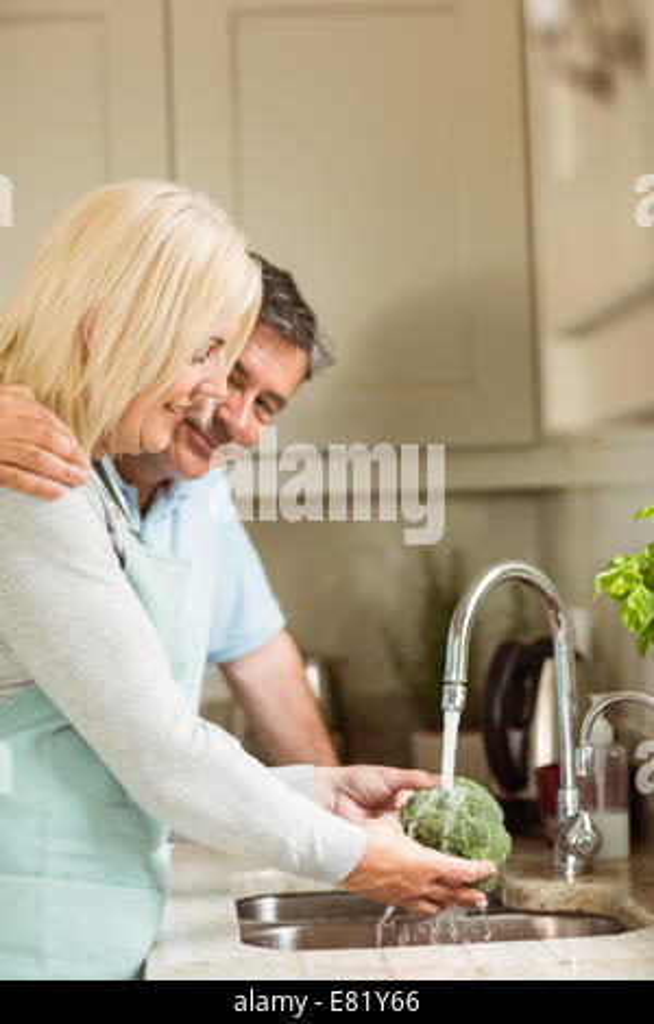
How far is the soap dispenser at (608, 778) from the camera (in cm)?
235.5
